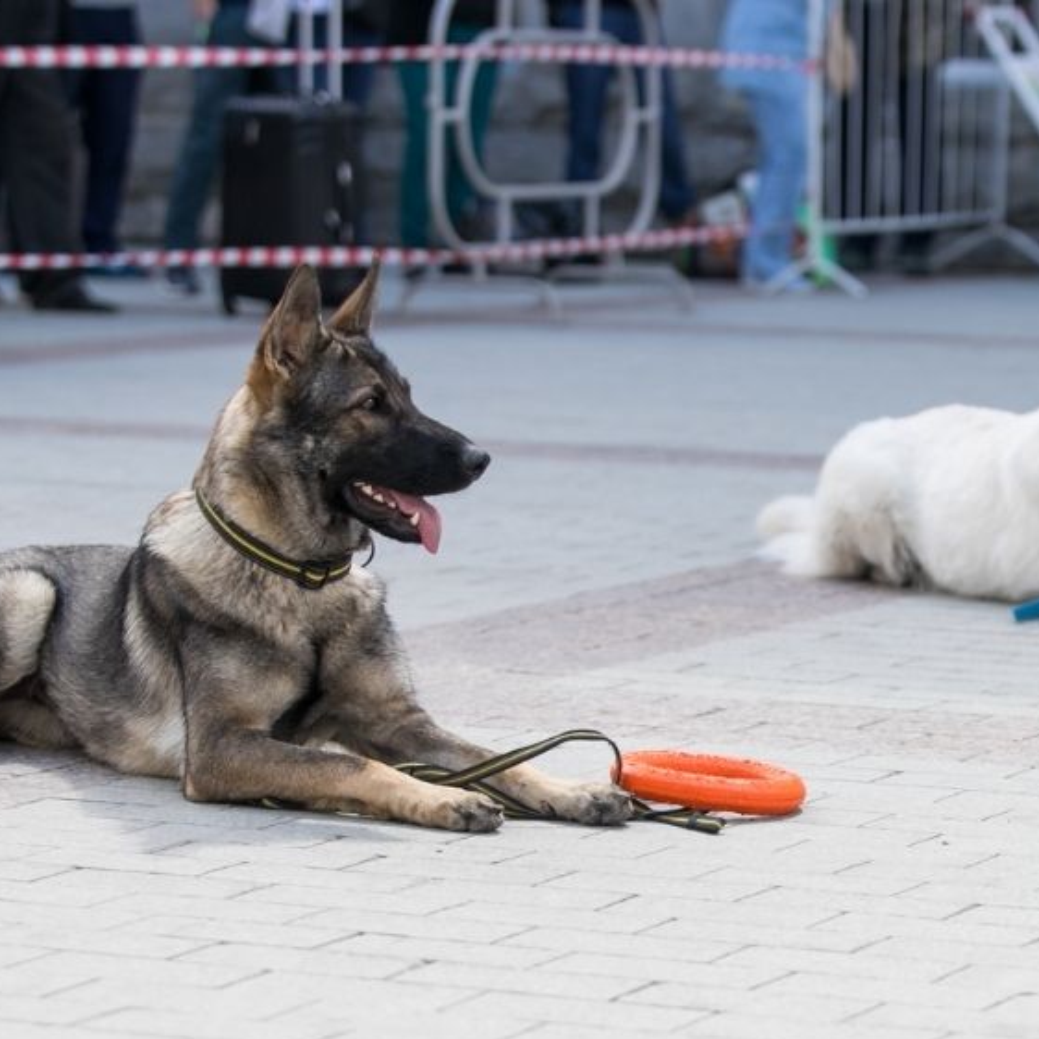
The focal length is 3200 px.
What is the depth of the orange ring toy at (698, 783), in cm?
614.8
